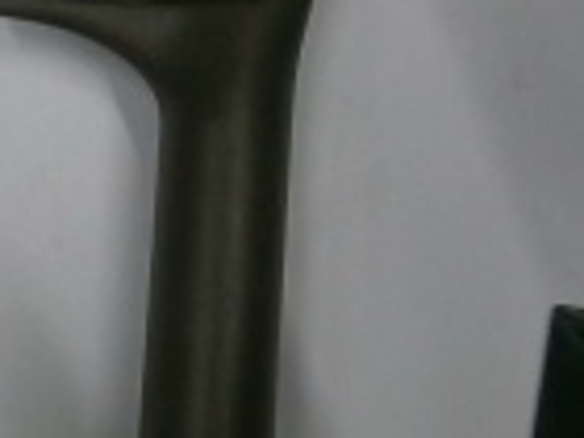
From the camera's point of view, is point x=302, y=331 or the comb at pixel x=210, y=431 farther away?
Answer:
point x=302, y=331
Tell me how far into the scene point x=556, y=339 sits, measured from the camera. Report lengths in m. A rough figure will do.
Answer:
0.10 metres
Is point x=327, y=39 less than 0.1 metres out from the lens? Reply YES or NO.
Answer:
NO
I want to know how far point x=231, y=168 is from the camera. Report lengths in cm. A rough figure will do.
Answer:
12 centimetres
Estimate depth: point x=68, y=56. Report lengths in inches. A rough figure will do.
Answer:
5 inches
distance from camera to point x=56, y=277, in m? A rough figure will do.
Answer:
0.13 metres
